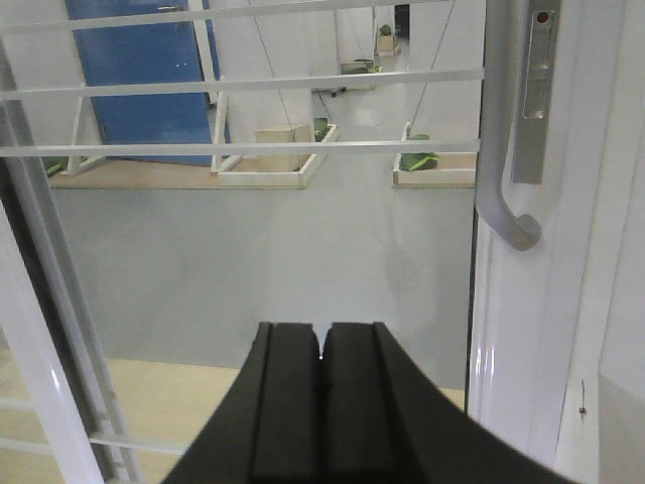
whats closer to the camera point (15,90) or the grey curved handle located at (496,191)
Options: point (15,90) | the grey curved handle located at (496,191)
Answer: the grey curved handle located at (496,191)
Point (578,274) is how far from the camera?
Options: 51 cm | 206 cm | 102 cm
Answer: 51 cm
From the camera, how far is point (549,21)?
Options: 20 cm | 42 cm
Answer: 42 cm
